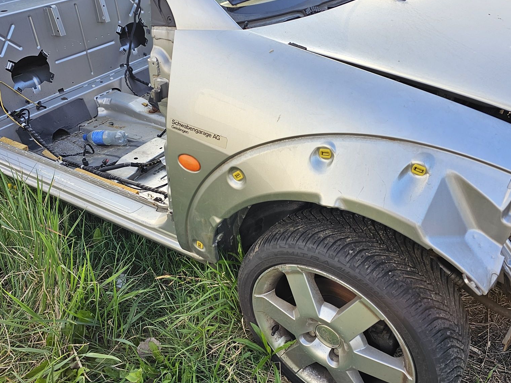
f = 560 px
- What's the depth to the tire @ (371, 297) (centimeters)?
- Estimated at 134.9 cm.
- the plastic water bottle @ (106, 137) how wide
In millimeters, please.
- Probably around 61 mm.
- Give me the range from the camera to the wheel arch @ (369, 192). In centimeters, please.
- Estimated at 126.5 cm.
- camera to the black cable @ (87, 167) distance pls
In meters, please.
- Looks like 2.102 m.
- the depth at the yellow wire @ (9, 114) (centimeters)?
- Close to 238.3 cm.
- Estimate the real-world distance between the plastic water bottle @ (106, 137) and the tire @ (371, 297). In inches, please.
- I'd say 58.5 in.
